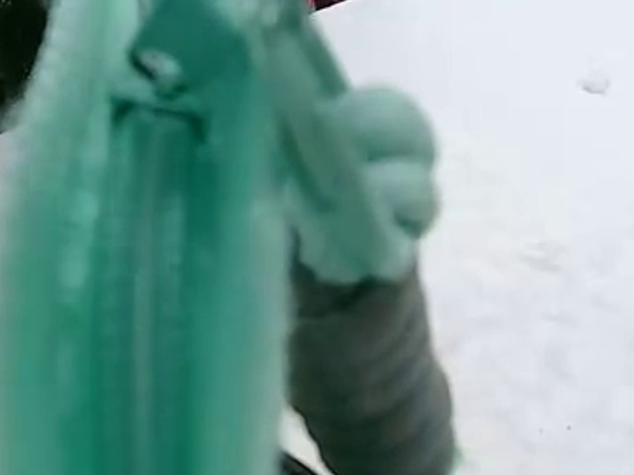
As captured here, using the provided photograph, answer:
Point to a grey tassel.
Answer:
[365, 378]

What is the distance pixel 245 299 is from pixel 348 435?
4.3 cm

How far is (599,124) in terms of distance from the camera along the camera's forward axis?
39.3 centimetres

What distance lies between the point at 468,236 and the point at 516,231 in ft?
0.063

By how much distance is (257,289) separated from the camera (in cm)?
10.8

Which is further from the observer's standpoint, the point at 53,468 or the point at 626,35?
the point at 626,35

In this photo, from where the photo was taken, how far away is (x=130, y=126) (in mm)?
113

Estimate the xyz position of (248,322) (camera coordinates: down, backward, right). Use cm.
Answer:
(1.2, -10.8, -0.9)

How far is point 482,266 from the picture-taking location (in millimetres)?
332

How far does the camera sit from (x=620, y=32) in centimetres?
44.7

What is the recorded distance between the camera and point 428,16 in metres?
0.476

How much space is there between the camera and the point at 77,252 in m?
0.108

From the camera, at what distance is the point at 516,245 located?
339 millimetres

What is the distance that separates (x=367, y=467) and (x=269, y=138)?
0.220 ft

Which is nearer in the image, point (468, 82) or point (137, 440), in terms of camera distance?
point (137, 440)

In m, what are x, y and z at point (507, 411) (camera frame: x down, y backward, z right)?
(0.061, -0.282, 0.066)

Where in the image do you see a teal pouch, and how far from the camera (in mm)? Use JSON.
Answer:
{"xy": [130, 378], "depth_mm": 108}

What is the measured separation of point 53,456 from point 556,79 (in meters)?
0.369
